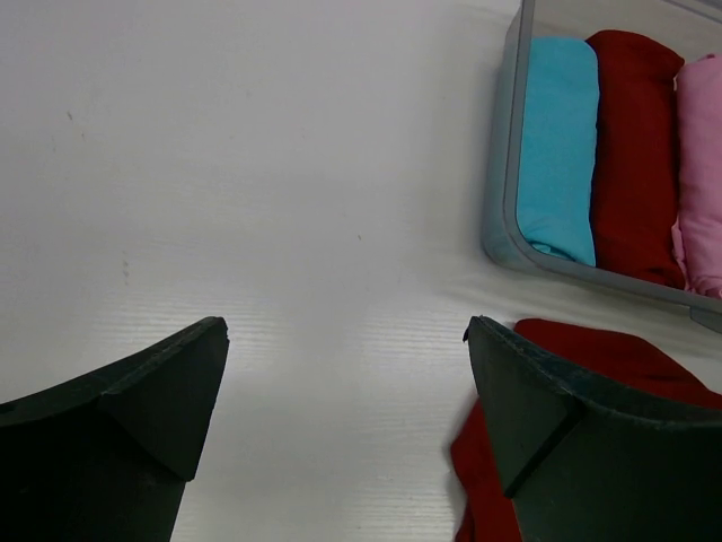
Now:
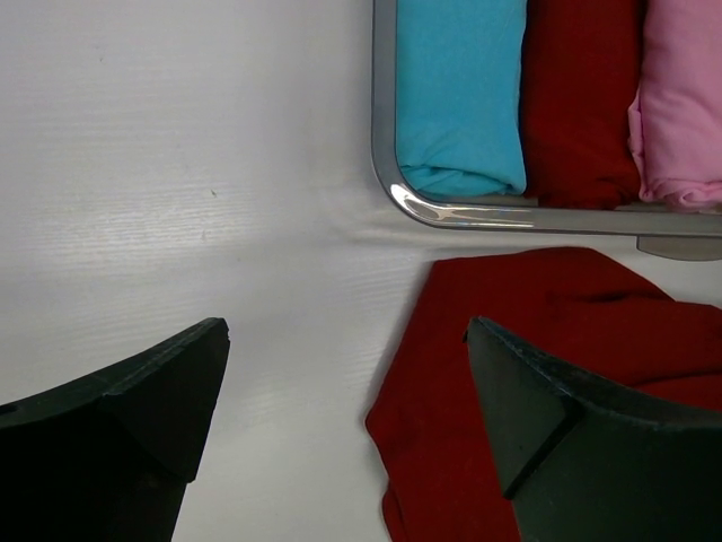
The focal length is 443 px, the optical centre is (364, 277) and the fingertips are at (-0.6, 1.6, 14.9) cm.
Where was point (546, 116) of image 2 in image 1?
[611, 221]
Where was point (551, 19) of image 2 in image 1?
[614, 159]
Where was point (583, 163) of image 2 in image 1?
[640, 256]
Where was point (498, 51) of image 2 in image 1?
[577, 172]
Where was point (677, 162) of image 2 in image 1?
[714, 264]
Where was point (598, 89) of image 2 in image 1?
[648, 209]
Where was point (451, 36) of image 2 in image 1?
[546, 157]
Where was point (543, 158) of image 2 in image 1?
[608, 249]
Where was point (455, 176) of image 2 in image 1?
[545, 249]
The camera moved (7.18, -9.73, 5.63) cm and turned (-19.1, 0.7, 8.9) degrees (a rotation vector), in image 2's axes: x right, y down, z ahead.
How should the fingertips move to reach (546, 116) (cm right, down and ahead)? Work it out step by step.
In image 1: (611, 221)
Lens distortion: small
Corrected for the turn = (611, 221) rotated by (19.1, -0.7, -8.9) degrees = (608, 16)
Disparity in y = 16 - 116 = -100 px
Pixels from centre = 16 - 277 = -261 px
Depth = (focal length * move down - pixels from centre * move ahead) / disparity = (443 * (-9.73) - (-261) * 5.63) / (-100) = (-4310.39 - (-1469.43)) / (-100) = -2840.96 / (-100) = 28.4 cm
Right of the camera ≈ 11.8 cm
Down from the camera ≈ -10.4 cm
From the fingertips = (right, down, depth) - fingertips = (11.8, -10.4, 28.4) - (-0.6, 1.6, 14.9) = (12.4, -12.0, 13.5) cm
Would closing now pinch that exact spot? no
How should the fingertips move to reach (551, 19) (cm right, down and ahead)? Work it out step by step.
In image 1: (614, 159)
Lens distortion: small
Corrected for the turn = (614, 159) rotated by (19.1, -0.7, -8.9) degrees = (614, -67)
Disparity in y = -67 - 19 = -86 px
Pixels from centre = -67 - 277 = -344 px
Depth = (focal length * move down - pixels from centre * move ahead) / disparity = (443 * (-9.73) - (-344) * 5.63) / (-86) = (-4310.39 - (-1936.72)) / (-86) = -2373.67 / (-86) = 27.6 cm
Right of the camera ≈ 11.8 cm
Down from the camera ≈ -16.3 cm
From the fingertips = (right, down, depth) - fingertips = (11.8, -16.3, 27.6) - (-0.6, 1.6, 14.9) = (12.4, -17.9, 12.7) cm
Would closing now pinch that exact spot? no
